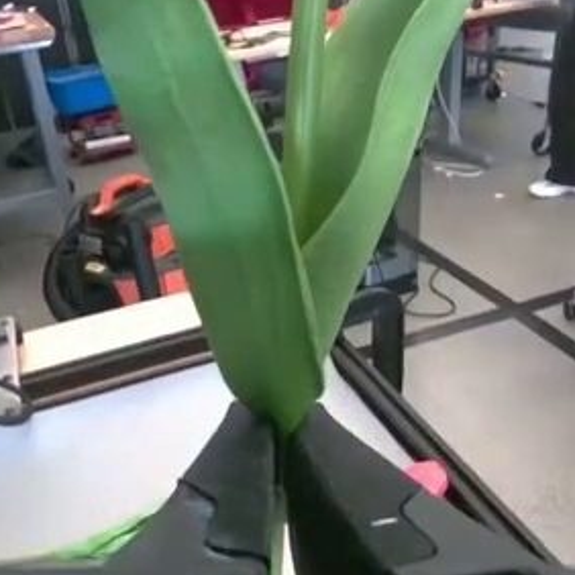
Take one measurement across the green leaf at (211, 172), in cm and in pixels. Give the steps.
True size ≈ 1.7 cm
Edges: (159, 193), (268, 151)
Size in the image = √((268 − 159)² + (193 − 151)²) = 117 px
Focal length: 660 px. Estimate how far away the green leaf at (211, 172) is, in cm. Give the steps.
Distance = focal length × true size / size in the image = 660 × 1.7 / 117 = 9.6 cm
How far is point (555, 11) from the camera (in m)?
3.048
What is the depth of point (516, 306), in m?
2.185
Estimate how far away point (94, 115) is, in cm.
378.1
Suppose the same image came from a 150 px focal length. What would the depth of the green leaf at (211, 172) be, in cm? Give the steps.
Distance = focal length × true size / size in the image = 150 × 1.7 / 117 = 2.2 cm
